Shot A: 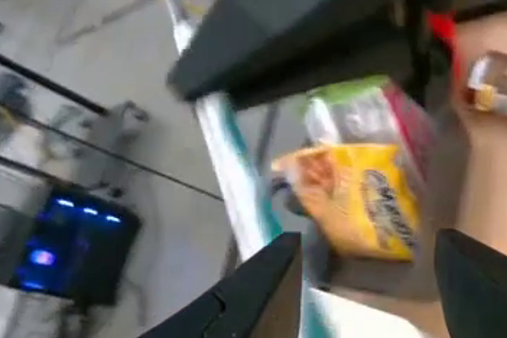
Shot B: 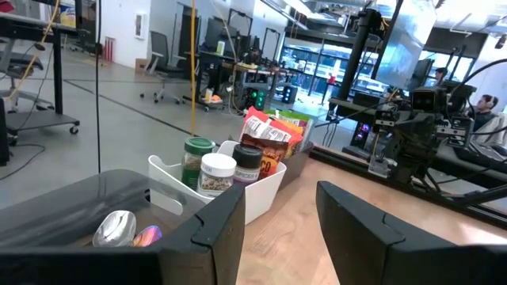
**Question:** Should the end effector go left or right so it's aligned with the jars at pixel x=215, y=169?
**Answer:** left

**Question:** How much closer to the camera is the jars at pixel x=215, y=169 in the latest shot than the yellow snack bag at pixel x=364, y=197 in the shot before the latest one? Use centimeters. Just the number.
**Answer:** 8

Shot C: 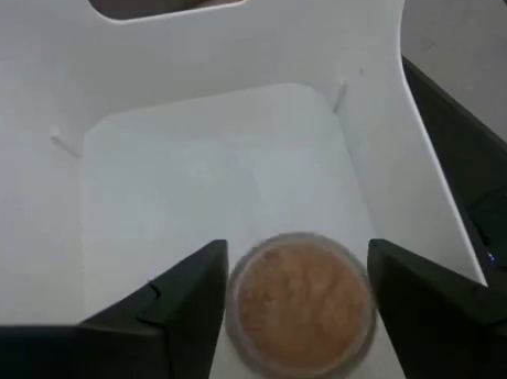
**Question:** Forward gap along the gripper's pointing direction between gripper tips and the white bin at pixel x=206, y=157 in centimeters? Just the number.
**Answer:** 6

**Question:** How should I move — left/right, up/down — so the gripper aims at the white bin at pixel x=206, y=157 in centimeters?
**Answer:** left: 4 / up: 1

